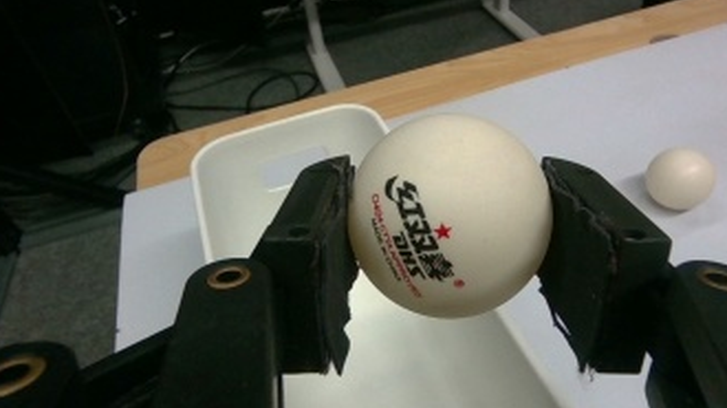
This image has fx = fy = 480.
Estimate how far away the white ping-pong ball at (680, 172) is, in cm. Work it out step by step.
Real size: about 3.9 cm
Opposite edges: (680, 148), (680, 210)
Size in the image = 210 - 148 = 62 px
Distance from the camera = focal length * real size / size in the image = 480 * 3.9 / 62 = 30.2 cm
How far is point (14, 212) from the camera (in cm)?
128.4
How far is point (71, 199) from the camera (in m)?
1.316
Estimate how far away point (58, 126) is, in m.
1.235
